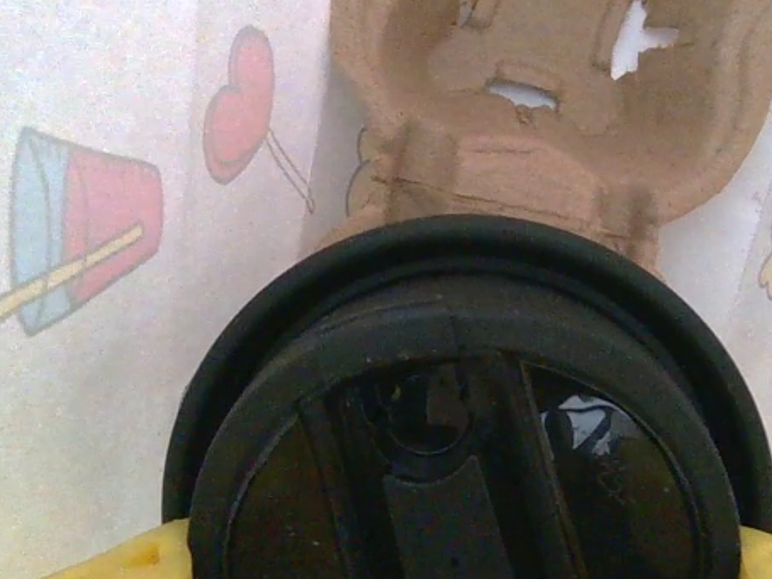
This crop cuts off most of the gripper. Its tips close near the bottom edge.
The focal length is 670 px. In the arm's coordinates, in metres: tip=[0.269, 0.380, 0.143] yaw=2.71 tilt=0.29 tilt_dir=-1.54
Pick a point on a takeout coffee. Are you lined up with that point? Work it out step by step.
Takeout coffee: at (462, 493)
Where the gripper would land: (479, 566)
Error right in the image ≈ -0.001 m
Error up in the image ≈ 0.016 m
Image right, in the arm's axes = (cos(yaw), sin(yaw)) = (cos(2.71), sin(2.71)) = (-0.908, 0.418)
Image up, in the arm's axes = (-sin(yaw), cos(yaw)) = (-0.418, -0.908)
Move = error right × image right + error up × image up = -0.001 × (-0.908, 0.418) + 0.016 × (-0.418, -0.908) = (-0.006, -0.015) m
Target = tip + move = (0.269, 0.380) + (-0.006, -0.015) = (0.263, 0.365) m
Length of the move = √((-0.006)² + (-0.015)²) = 0.016 m
Lined up (within 0.02 m)? 0.016 < 0.02, so yes
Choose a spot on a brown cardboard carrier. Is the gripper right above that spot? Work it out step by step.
Brown cardboard carrier: at (582, 68)
Where the gripper would land: (479, 566)
Error right in the image ≈ 0.014 m
Error up in the image ≈ 0.086 m
Image right, in the arm's axes = (cos(yaw), sin(yaw)) = (cos(2.71), sin(2.71)) = (-0.908, 0.418)
Image up, in the arm's axes = (-sin(yaw), cos(yaw)) = (-0.418, -0.908)
Move = error right × image right + error up × image up = 0.014 × (-0.908, 0.418) + 0.086 × (-0.418, -0.908) = (-0.049, -0.072) m
Target = tip + move = (0.269, 0.380) + (-0.049, -0.072) = (0.220, 0.308) m
Length of the move = √((-0.049)² + (-0.072)²) = 0.087 m
Lined up (within 0.02 m)? 0.087 ≥ 0.02, so no
